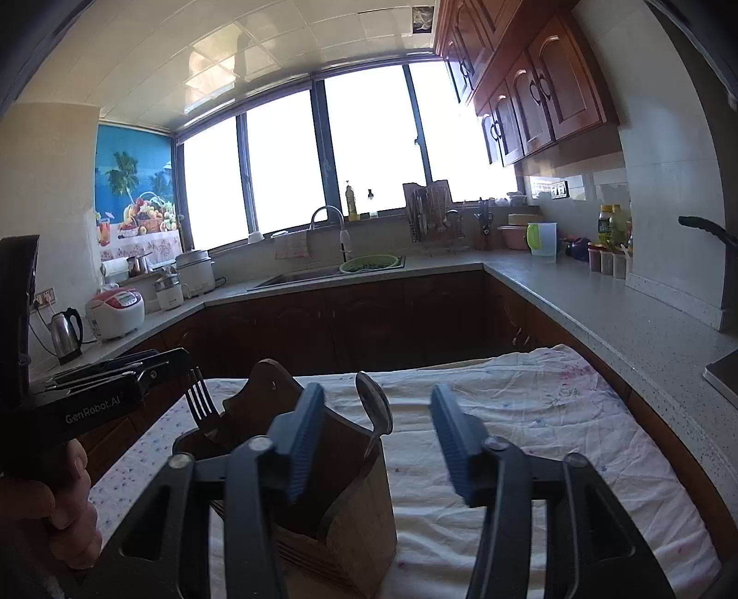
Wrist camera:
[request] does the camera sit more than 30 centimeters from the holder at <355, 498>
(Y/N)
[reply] N
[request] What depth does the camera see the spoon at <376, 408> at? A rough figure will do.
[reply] 13 centimeters
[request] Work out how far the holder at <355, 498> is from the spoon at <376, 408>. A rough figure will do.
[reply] 5 centimeters
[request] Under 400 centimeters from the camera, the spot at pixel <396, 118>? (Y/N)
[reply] Y
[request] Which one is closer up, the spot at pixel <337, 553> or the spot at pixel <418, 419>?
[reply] the spot at pixel <337, 553>
